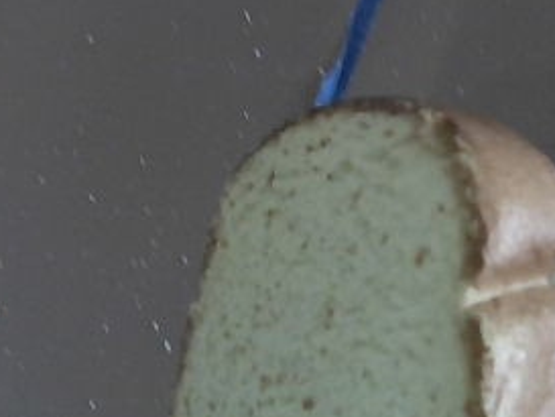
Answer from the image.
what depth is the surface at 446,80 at 31.8 cm
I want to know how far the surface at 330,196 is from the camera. 17.2 cm
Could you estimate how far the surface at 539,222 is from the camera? 14.7 cm
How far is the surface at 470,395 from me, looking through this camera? 13.7 cm
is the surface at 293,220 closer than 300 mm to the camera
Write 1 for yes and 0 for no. 1
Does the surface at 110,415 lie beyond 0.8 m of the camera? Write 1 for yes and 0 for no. 0
